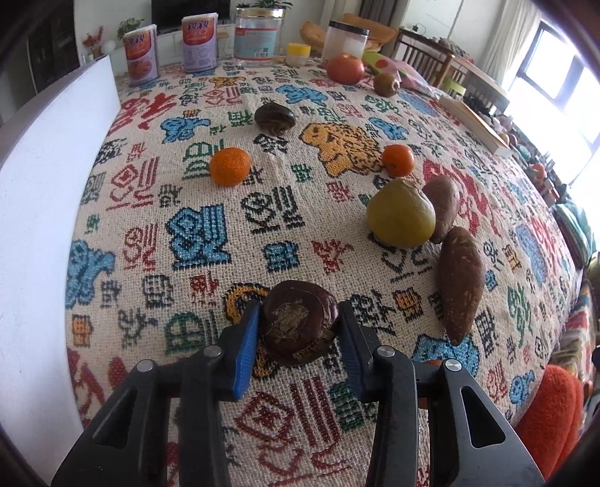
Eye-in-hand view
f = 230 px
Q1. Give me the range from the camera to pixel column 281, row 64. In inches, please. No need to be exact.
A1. 14 inches.

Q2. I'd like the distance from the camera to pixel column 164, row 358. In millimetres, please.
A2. 106 millimetres.

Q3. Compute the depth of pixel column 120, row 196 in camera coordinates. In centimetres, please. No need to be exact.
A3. 15 centimetres.

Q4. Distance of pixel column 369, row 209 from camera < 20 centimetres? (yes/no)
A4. Yes.

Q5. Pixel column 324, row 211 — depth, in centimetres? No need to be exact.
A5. 17 centimetres.

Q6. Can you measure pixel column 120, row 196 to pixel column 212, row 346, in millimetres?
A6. 165 millimetres.

